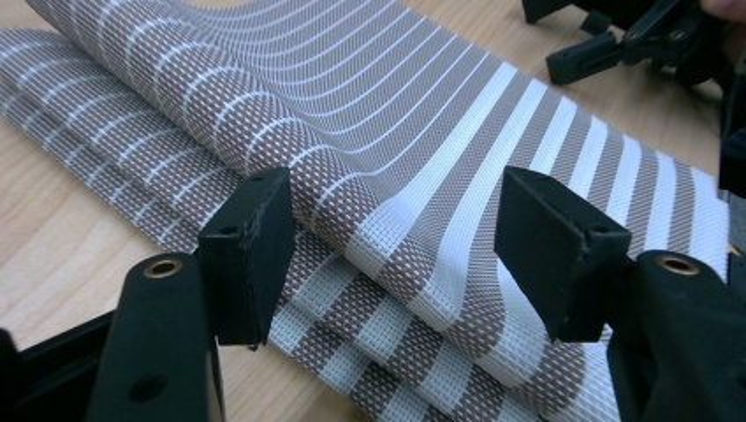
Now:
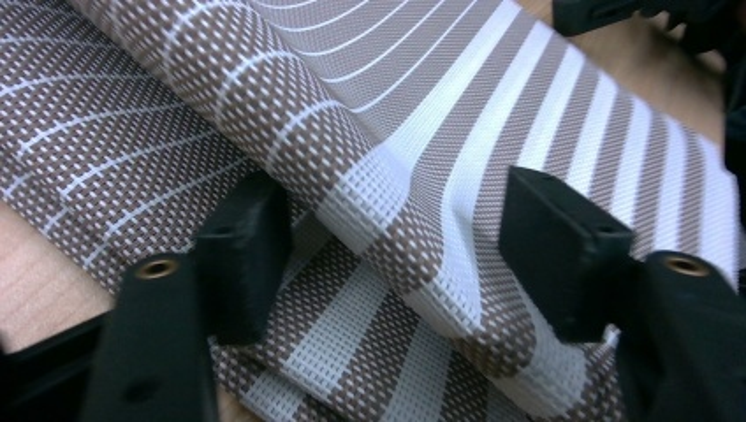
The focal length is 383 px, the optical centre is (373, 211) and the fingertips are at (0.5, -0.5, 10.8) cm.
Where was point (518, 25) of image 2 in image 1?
[514, 85]
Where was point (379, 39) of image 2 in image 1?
[394, 111]
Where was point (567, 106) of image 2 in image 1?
[560, 152]
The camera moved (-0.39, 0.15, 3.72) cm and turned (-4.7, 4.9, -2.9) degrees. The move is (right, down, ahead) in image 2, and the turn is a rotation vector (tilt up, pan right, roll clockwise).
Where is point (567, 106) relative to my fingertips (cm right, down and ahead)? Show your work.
Same point in image 1: (560, 152)
Lens distortion: small
Without the rotation = (560, 152) rotated by (4.7, -4.9, 2.9) degrees = (527, 131)
Parallax in x = 527 - 567 = -40 px
Pixels from centre = 527 - 373 = 154 px
Depth = (focal length * move right - pixels from centre * move ahead) / parallax = (383 * (-0.39) - 154 * 3.72) / (-40) = (-149.37 - 572.88) / (-40) = -722.25 / (-40) = 18.1 cm
Right of the camera = (x - centre x) * depth / focal length = (567 - 373) * 18.1 / 383 = 9.2 cm
Down from the camera = (y - centre y) * depth / focal length = (106 - 211) * 18.1 / 383 = -5.0 cm
Offset = (right, down, depth) - fingertips = (9.2, -5.0, 18.1) - (0.5, -0.5, 10.8) = (8.7, -4.5, 7.3) cm
Between the fingers? no
